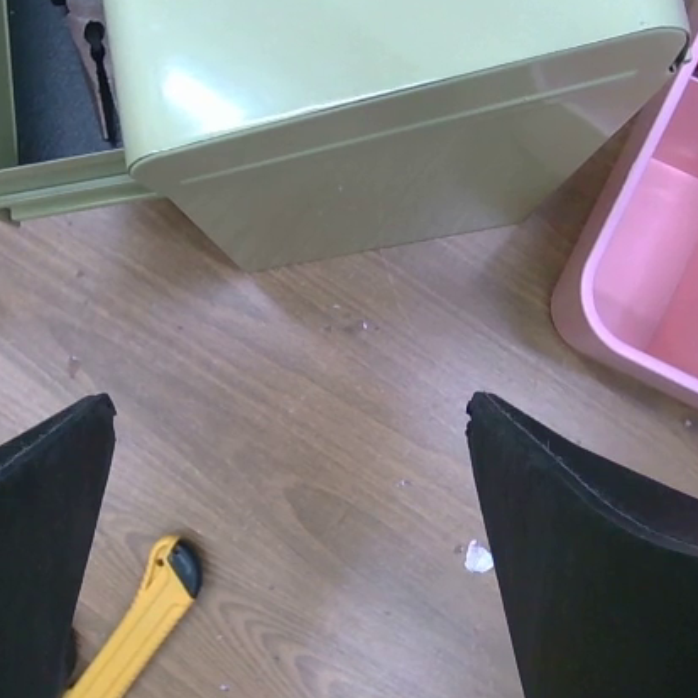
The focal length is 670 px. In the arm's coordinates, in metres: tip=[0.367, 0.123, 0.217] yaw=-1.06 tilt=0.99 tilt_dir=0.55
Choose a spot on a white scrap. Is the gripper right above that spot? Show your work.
White scrap: at (477, 556)
Going straight down, the gripper lands at: (329, 406)
Gap right in the picture ~ 0.073 m
Gap up in the picture ~ -0.076 m
Picture right, in the arm's axes = (cos(yaw), sin(yaw)) = (cos(-1.06), sin(-1.06)) = (0.489, -0.872)
Picture up, in the arm's axes = (-sin(yaw), cos(yaw)) = (0.872, 0.489)
Move = gap right * picture right + gap up * picture up = 0.073 * (0.489, -0.872) + (-0.076) * (0.872, 0.489) = (-0.031, -0.101) m
Goal = tip + move = (0.367, 0.123) + (-0.031, -0.101) = (0.336, 0.022) m
Length of the move = sqrt((-0.031)**2 + (-0.101)**2) = 0.106 m
Lined up (within 0.02 m)? 0.106 >= 0.02, so no
